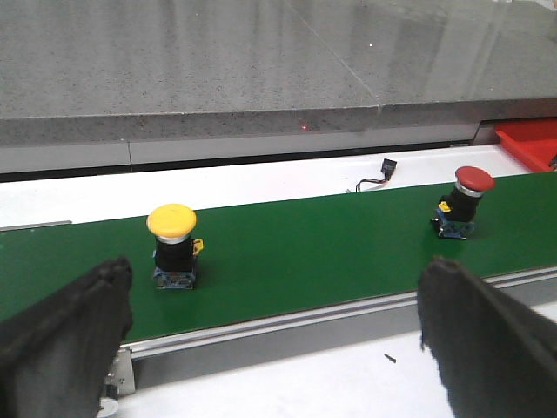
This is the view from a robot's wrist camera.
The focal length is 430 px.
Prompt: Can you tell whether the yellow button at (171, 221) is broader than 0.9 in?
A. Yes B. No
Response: A

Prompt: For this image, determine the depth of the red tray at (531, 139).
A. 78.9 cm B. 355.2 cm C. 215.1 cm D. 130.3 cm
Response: A

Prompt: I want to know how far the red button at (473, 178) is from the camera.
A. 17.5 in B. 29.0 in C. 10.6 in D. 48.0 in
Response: A

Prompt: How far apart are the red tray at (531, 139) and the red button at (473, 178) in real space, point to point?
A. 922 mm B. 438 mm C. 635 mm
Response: B

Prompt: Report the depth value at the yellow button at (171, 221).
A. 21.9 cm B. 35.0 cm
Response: B

